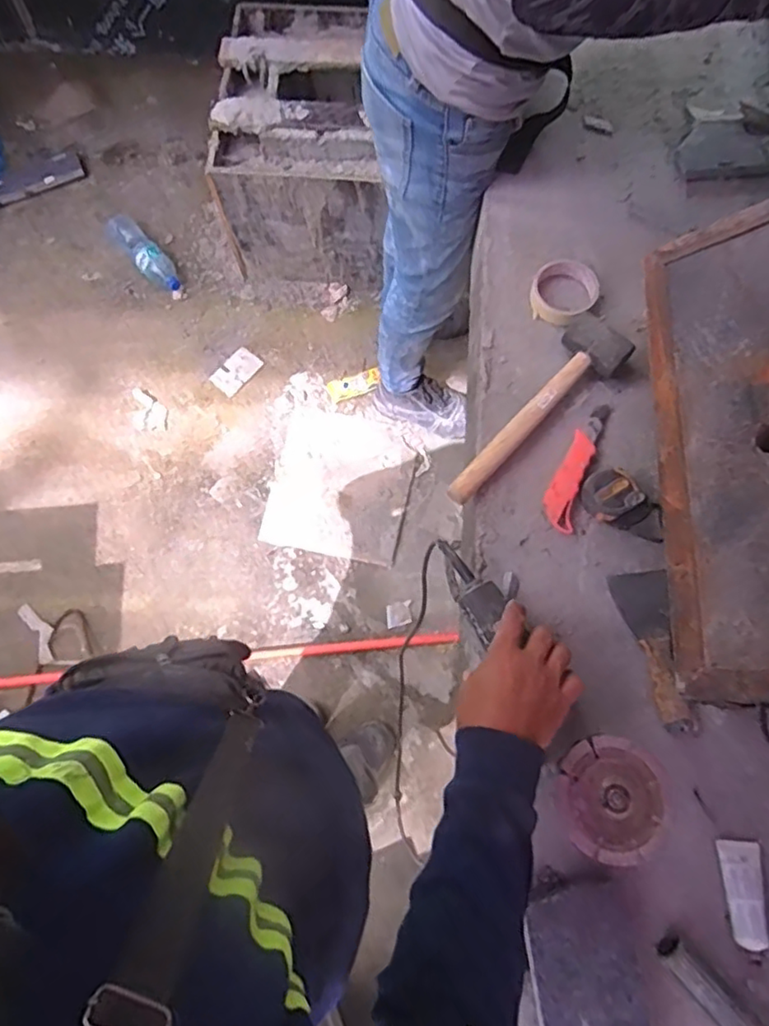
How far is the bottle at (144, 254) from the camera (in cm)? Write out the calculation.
Opposite edges: (111, 218), (179, 291)
Real span ~ 26.9 cm
Span in the image = sqrt((179 - 111)**2 + (291 - 218)**2) = 100 px
Focal length ~ 620 px
Distance from the camera = focal length * real span / span in the image = 620 * 26.9 / 100 = 166.8 cm
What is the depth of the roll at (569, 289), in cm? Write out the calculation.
Opposite edges: (529, 293), (600, 293)
Real span ~ 9.4 cm
Span in the image = 600 - 529 = 71 px
Distance from the camera = focal length * real span / span in the image = 620 * 9.4 / 71 = 82.1 cm
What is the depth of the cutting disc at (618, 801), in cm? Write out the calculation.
Opposite edges: (611, 735), (612, 867)
Real span ~ 12.2 cm
Span in the image = sqrt((612 - 611)**2 + (867 - 735)**2) = 132 px
Distance from the camera = focal length * real span / span in the image = 620 * 12.2 / 132 = 57.3 cm
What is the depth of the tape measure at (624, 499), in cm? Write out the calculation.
Opposite edges: (591, 474), (639, 525)
Real span ~ 8.2 cm
Span in the image = sqrt((639 - 591)**2 + (525 - 474)**2) = 70 px
Distance from the camera = focal length * real span / span in the image = 620 * 8.2 / 70 = 72.6 cm
